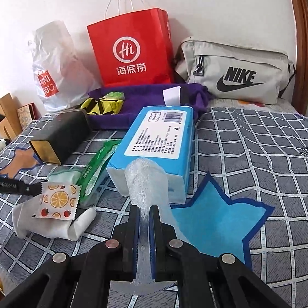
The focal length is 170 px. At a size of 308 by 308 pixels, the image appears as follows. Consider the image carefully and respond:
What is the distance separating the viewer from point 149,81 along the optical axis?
485 millimetres

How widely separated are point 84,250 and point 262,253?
201 mm

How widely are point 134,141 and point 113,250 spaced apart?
158 millimetres

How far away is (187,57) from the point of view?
429 mm

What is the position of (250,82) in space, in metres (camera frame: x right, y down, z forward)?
(0.265, -0.200, 0.383)

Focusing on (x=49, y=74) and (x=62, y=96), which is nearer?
(x=49, y=74)

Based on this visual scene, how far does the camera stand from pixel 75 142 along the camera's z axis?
0.326 m

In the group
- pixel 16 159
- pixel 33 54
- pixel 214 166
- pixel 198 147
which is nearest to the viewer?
pixel 214 166

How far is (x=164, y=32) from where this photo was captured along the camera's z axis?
393 mm

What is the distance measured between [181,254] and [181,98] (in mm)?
349

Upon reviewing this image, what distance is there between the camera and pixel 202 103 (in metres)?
0.350

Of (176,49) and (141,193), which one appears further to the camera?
(176,49)

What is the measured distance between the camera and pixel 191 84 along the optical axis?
1.436ft

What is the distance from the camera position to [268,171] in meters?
0.209

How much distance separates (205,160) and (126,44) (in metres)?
0.404

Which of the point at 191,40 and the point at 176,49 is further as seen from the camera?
the point at 176,49

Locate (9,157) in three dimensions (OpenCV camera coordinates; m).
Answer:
(-0.417, 0.000, 0.360)

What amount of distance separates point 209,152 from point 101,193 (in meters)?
0.178

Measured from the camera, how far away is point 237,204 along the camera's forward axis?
6.99 inches

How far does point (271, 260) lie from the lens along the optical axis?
0.118 meters

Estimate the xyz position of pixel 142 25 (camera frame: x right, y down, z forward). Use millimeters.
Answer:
(-26, -362, 374)

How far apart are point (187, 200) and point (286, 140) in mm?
257

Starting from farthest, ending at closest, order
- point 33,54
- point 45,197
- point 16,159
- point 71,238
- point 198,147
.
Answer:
point 33,54 > point 16,159 > point 198,147 > point 45,197 > point 71,238
